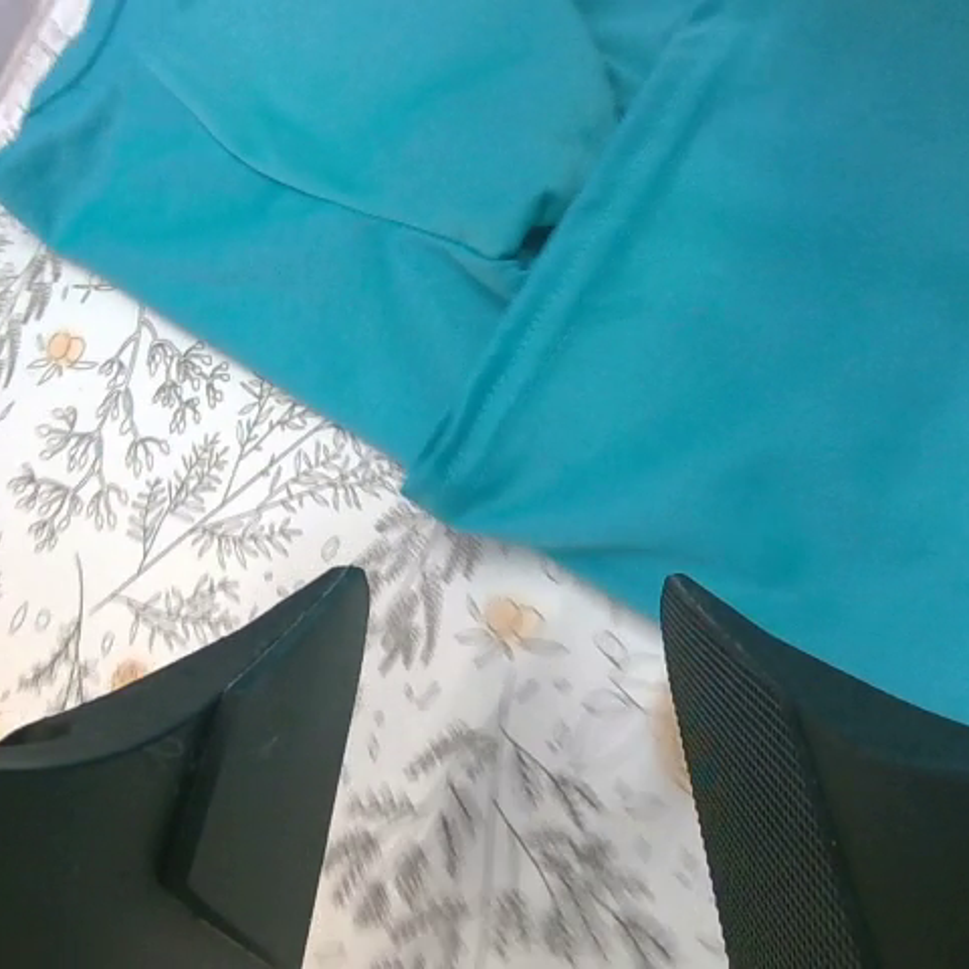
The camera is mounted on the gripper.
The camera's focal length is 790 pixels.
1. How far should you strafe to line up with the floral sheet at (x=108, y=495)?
14.4 centimetres to the left.
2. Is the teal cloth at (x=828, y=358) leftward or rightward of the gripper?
Right.
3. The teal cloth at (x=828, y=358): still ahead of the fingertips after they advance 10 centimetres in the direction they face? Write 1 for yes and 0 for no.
0
